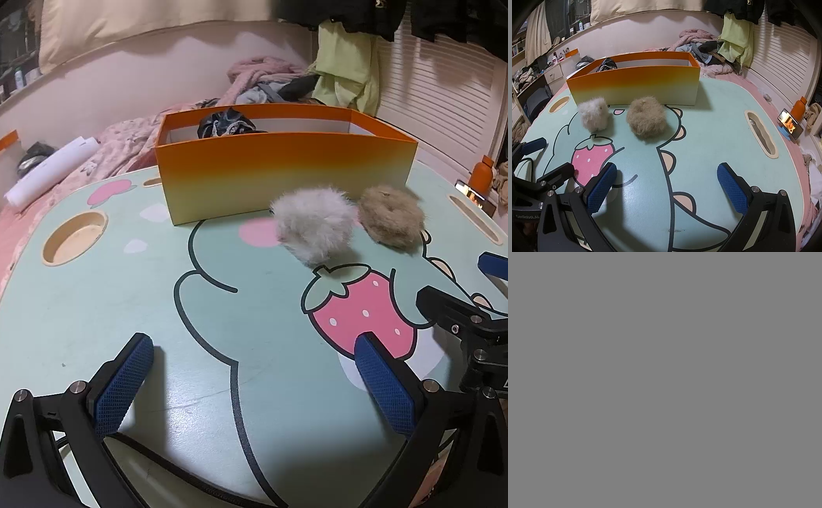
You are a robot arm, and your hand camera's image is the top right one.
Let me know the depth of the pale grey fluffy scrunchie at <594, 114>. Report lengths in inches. 4.9 in
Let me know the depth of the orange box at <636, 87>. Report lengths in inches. 6.7 in
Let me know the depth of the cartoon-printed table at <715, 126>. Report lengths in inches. 6.3 in
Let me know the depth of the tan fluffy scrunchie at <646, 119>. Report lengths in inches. 5.1 in
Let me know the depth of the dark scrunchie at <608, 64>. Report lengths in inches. 7.5 in
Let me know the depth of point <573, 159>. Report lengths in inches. 4.6 in
